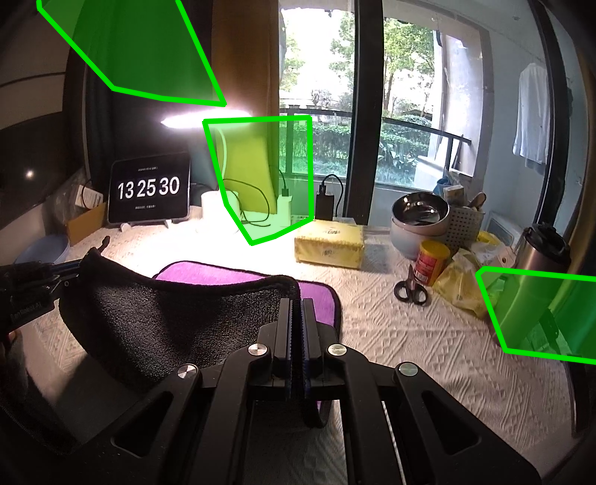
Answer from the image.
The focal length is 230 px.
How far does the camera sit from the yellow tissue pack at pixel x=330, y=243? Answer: Around 385mm.
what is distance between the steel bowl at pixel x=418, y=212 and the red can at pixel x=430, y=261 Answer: Around 129mm.
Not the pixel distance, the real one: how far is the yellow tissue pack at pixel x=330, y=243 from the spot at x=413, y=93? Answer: Around 2307mm.
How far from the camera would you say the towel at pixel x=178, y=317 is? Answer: Around 159mm.
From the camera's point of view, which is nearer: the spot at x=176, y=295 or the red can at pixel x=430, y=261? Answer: The spot at x=176, y=295.
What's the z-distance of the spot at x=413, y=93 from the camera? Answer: Around 1713mm.
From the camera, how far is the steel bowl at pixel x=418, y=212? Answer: Around 418mm.
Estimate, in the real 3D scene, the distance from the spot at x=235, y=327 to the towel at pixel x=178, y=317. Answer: Around 52mm.
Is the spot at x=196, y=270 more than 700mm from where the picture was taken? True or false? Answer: False.
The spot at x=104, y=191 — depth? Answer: Around 524mm.
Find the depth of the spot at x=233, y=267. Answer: Around 389mm.
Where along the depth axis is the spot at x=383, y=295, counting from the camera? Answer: Around 334mm.
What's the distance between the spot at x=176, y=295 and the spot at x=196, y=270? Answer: Around 207mm.
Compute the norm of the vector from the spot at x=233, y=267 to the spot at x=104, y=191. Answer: Around 549mm.
